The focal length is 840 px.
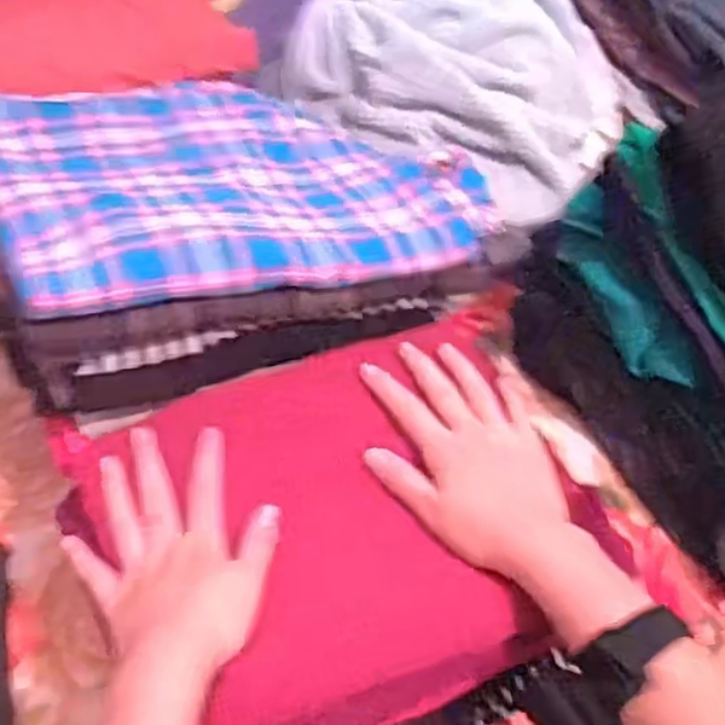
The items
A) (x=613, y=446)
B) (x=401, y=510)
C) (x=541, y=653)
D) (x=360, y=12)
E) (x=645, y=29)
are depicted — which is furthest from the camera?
(x=645, y=29)

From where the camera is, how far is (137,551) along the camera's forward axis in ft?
1.653

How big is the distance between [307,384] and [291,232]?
0.347ft

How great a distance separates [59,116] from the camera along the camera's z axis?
2.195ft

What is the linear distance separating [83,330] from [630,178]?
39.8cm

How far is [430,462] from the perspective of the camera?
533mm

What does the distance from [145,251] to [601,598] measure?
0.341m

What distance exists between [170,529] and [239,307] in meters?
0.156

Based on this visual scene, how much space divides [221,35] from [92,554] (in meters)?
0.479

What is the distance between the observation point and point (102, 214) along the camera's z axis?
1.827 feet

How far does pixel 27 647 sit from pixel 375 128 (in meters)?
0.553

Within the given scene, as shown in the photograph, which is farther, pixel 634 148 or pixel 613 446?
pixel 613 446

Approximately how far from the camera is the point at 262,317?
0.584 meters

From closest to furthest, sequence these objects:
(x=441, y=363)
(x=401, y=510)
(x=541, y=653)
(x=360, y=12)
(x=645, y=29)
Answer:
(x=541, y=653) < (x=401, y=510) < (x=441, y=363) < (x=360, y=12) < (x=645, y=29)

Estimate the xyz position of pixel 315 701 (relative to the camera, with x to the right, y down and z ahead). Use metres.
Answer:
(-0.027, 0.195, 0.471)

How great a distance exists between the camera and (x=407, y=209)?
0.643 metres

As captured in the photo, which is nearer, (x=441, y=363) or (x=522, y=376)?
(x=441, y=363)

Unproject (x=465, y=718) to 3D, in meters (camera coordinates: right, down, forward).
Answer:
(0.069, 0.237, 0.546)

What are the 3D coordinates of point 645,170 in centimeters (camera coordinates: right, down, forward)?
(20.3, -13.7, 61.0)

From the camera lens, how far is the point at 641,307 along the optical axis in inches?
24.96

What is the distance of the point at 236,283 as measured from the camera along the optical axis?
0.549m

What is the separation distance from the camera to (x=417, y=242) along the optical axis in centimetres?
60.9

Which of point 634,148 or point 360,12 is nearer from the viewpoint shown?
point 634,148
